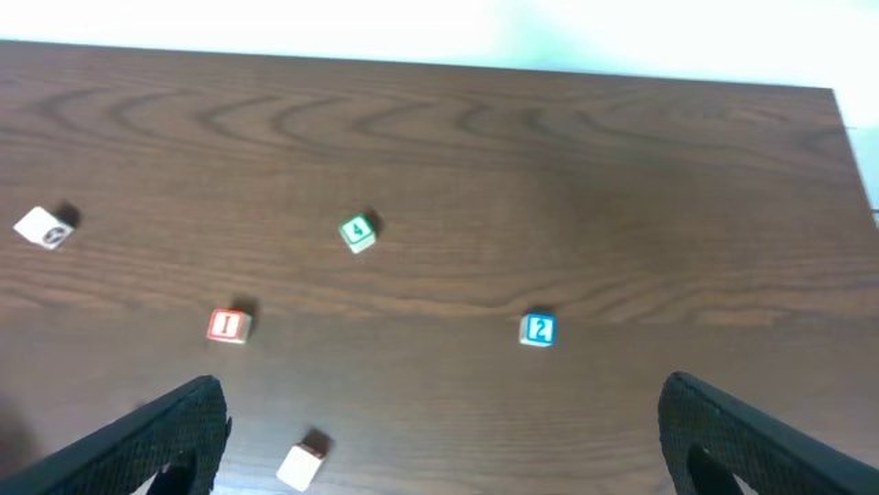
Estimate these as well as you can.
### Seen from the camera, in which direction would pushing the cube at (539, 323) sideways first bring it nearer to the block at (230, 321): right or left? Format: JSON
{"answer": "left"}

### If a wiper moved rightward across the whole photo, which would it pass later, the block at (230, 321) or the cube at (539, 323)? Format: JSON
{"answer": "the cube"}

